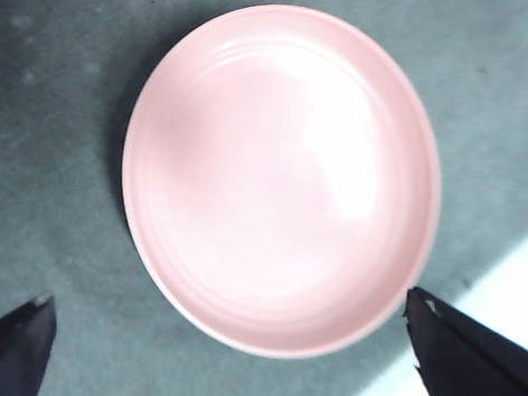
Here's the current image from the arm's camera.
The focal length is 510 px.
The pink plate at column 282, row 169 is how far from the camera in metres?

0.320 m

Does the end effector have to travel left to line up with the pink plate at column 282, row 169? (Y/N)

N

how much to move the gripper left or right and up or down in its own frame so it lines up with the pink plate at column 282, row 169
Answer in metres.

0.031 m to the right / 0.033 m down

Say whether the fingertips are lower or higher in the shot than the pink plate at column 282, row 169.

lower

